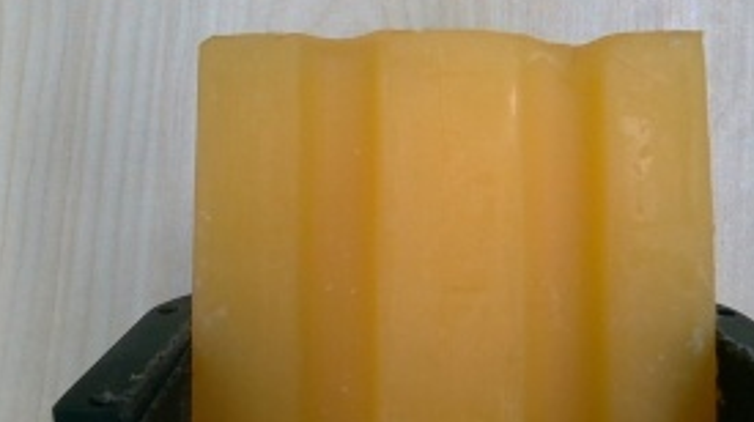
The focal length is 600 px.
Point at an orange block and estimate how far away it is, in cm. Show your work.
Location: (448, 332)
Edges: (193, 324), (714, 324)
Span in pixels = 714 - 193 = 521 px
True span: about 6.6 cm
Distance = focal length * true span / span in pixels = 600 * 6.6 / 521 = 7.6 cm
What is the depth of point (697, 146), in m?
0.075
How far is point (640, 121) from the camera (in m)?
0.074
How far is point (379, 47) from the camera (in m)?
0.074
